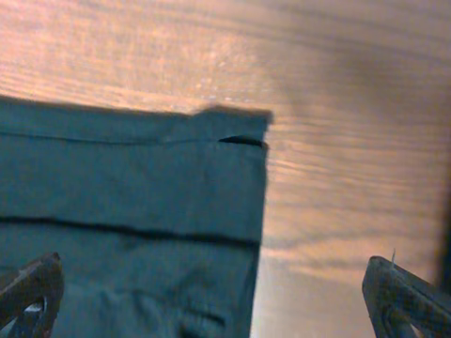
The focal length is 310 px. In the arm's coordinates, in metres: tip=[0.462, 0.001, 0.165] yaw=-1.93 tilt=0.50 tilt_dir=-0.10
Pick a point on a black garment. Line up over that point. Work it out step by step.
Black garment: pixel (125, 189)
Where the gripper would land: (241, 217)
Gap right in the picture ≈ -0.108 m
Gap up in the picture ≈ 0.023 m
Picture right, in the arm's axes = (cos(yaw), sin(yaw)) = (cos(-1.93), sin(-1.93)) = (-0.352, -0.936)
Picture up, in the arm's axes = (-sin(yaw), cos(yaw)) = (0.936, -0.352)
Move = gap right · picture right + gap up · picture up = -0.108 · (-0.352, -0.936) + 0.023 · (0.936, -0.352) = (0.060, 0.093) m
Goal = tip + move = (0.462, 0.001) + (0.060, 0.093) = (0.522, 0.094) m
Length of the move = √(0.060² + 0.093²) = 0.111 m
Lined up to begin with (within 0.02 m)? 0.111 ≥ 0.02, so no
